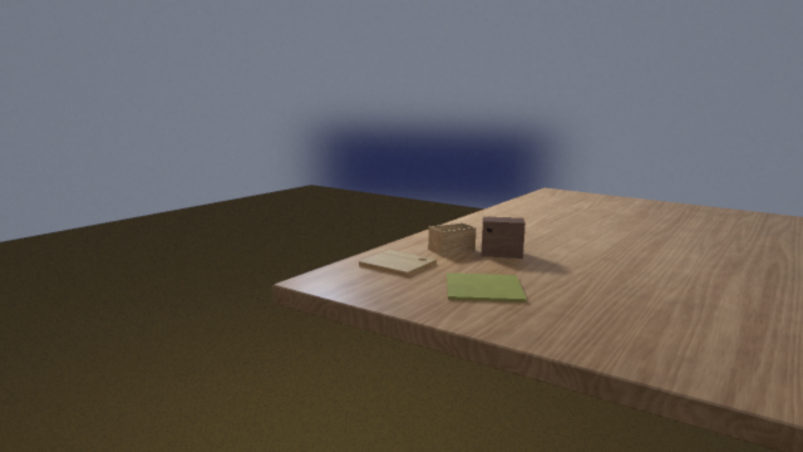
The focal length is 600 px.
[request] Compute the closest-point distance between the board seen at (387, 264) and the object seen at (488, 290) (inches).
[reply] 2 inches.
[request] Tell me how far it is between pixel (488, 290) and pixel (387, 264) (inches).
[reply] 7 inches.
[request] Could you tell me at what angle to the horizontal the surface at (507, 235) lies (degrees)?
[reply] 90 deg.
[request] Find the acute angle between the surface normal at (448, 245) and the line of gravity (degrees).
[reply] 90 deg.
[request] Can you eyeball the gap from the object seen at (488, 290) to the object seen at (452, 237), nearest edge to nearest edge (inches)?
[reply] 5 inches.
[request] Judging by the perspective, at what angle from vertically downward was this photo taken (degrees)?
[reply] 77 deg.
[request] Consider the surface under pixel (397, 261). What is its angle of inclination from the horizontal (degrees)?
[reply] 0 deg.
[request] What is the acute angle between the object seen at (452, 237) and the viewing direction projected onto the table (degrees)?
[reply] 60 deg.
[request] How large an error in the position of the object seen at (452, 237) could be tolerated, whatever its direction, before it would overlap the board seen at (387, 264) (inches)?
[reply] 2 inches.
